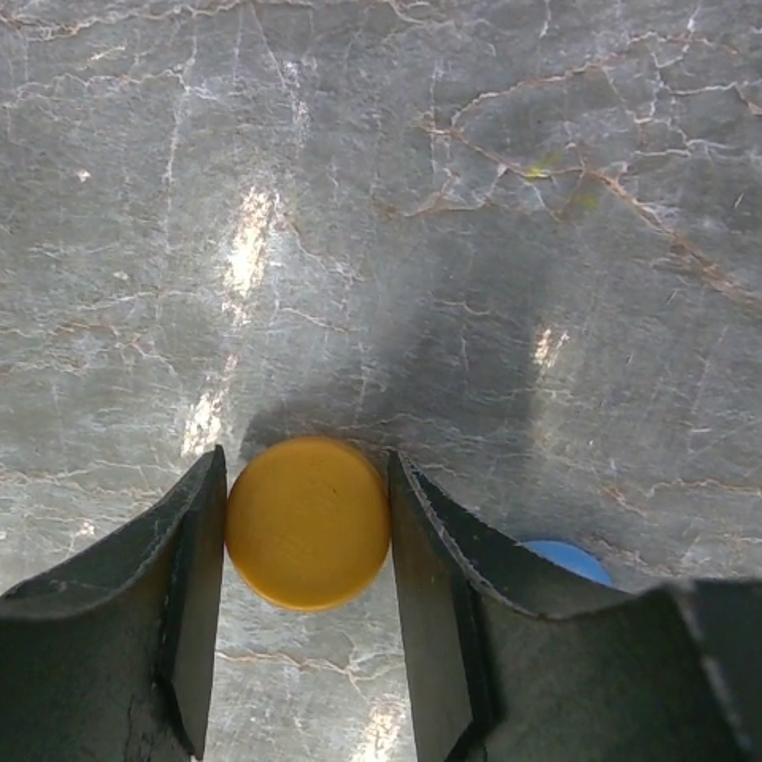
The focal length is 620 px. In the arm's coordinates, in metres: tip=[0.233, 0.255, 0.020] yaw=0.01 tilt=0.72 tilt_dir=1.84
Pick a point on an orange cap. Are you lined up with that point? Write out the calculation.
Orange cap: at (307, 524)
Going straight down, the gripper lands at: (311, 468)
Error right in the picture ~ 0.002 m
Error up in the picture ~ -0.008 m
Picture right, in the arm's axes = (cos(yaw), sin(yaw)) = (cos(0.01), sin(0.01)) = (1.000, 0.010)
Picture up, in the arm's axes = (-sin(yaw), cos(yaw)) = (-0.010, 1.000)
Move = error right * picture right + error up * picture up = 0.002 * (1.000, 0.010) + (-0.008) * (-0.010, 1.000) = (0.002, -0.008) m
Goal = tip + move = (0.233, 0.255) + (0.002, -0.008) = (0.235, 0.247) m
Distance to move = sqrt(0.002**2 + (-0.008)**2) = 0.008 m
Lined up (within 0.02 m)? 0.008 < 0.02, so yes
